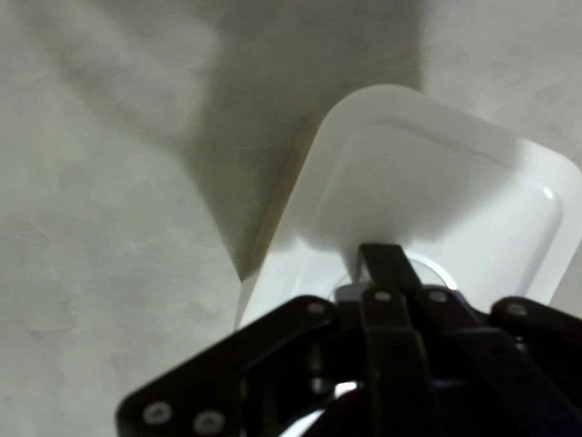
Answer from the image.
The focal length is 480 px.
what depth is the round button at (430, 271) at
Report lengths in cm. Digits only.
17.4

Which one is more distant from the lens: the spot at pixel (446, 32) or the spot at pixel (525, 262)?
spot at pixel (446, 32)

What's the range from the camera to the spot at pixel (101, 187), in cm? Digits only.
33.0

